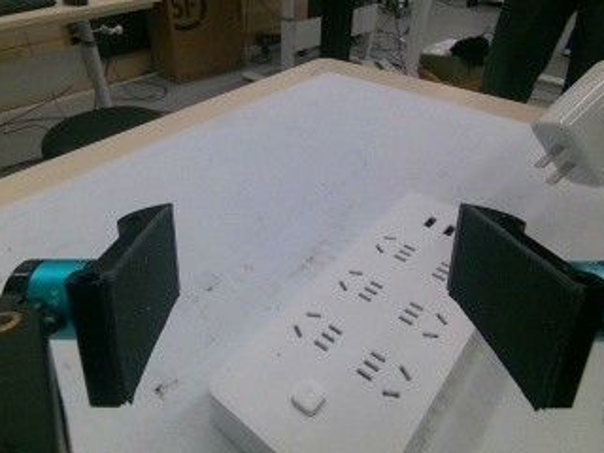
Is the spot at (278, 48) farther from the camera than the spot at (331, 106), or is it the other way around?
The spot at (278, 48)

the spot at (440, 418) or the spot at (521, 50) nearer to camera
The spot at (440, 418)

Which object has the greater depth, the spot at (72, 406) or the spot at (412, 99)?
The spot at (412, 99)

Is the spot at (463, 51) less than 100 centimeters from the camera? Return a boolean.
False

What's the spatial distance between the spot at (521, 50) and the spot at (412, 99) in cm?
93.3 centimeters

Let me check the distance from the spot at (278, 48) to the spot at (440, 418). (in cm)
310.1 centimeters

